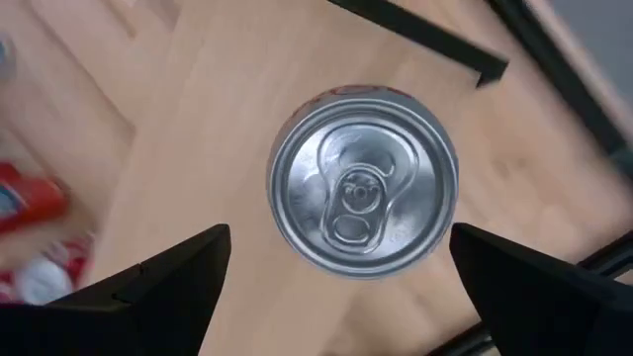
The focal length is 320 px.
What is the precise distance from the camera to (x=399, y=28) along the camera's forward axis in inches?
6.67

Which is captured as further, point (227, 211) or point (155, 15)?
point (155, 15)

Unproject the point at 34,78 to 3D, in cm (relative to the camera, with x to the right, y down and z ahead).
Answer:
(-35.2, -12.8, 39.9)

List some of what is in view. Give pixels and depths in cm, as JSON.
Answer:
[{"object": "can", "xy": [365, 180], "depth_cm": 11.7}]

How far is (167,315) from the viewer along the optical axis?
7.0 centimetres

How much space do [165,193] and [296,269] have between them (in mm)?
112

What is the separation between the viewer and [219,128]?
8.81 inches

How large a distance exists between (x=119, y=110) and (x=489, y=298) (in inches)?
17.06

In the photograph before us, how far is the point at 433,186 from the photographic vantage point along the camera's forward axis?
0.382 ft

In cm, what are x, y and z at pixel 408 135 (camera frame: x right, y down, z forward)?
(3.4, -1.6, 11.3)

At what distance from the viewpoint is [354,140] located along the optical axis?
0.378ft

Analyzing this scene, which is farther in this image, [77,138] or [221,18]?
[77,138]

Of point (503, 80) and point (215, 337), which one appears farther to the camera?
point (503, 80)

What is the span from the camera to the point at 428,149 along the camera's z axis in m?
0.114

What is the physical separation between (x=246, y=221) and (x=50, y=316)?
18.9 cm

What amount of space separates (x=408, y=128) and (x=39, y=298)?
36.8cm

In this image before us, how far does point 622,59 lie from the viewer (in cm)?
31.1

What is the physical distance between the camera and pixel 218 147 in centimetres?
22.6
